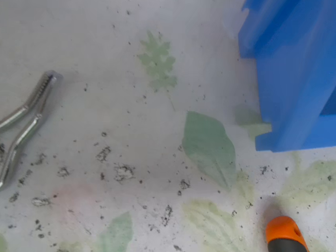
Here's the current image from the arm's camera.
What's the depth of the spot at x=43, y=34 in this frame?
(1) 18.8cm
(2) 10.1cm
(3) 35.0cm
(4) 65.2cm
1
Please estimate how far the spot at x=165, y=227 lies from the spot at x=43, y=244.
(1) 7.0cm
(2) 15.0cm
1
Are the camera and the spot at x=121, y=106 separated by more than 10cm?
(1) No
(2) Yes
2
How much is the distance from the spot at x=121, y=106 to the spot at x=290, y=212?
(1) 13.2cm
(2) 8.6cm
1
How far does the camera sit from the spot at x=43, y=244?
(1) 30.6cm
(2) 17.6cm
2
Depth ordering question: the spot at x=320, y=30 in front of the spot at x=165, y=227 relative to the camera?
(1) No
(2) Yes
2
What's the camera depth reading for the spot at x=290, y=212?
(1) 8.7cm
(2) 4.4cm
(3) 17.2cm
3
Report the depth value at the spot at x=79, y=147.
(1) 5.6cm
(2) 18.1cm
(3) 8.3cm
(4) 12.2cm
2
